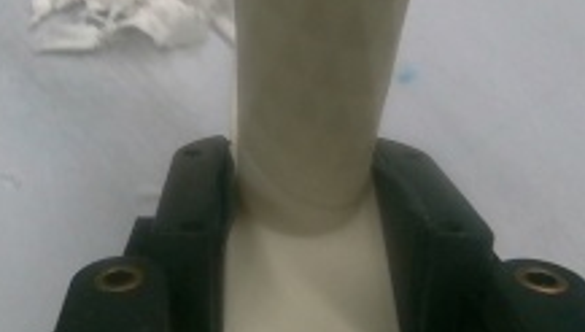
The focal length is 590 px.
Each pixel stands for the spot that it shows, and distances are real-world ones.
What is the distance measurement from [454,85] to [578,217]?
0.079 metres

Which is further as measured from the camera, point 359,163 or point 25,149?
point 25,149

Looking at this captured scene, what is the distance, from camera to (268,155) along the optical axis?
0.092 meters

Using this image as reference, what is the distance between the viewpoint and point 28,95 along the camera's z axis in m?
0.241

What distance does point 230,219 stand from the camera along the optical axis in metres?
0.096

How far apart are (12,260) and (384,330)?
0.542ft

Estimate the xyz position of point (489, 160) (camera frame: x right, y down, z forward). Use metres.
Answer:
(0.084, -0.002, 0.260)

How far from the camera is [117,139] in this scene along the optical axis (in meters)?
0.236

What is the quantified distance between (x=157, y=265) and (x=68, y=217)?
15.5 cm

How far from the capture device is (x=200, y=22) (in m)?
0.277

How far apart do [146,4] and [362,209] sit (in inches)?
8.33

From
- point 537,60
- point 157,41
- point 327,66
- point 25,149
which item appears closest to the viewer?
point 327,66

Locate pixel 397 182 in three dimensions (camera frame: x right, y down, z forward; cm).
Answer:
(1.6, 0.3, 9.4)

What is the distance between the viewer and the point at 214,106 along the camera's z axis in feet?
0.828

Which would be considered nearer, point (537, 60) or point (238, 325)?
point (238, 325)

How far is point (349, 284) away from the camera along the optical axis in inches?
3.47

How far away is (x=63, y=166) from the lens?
0.226 meters

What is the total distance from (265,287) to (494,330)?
32 millimetres

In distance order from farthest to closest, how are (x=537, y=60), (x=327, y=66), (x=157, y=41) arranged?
1. (x=537, y=60)
2. (x=157, y=41)
3. (x=327, y=66)

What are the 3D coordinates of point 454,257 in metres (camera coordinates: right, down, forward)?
(0.022, 0.012, 0.080)

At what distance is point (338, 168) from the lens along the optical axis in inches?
3.67

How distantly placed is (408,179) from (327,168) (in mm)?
13
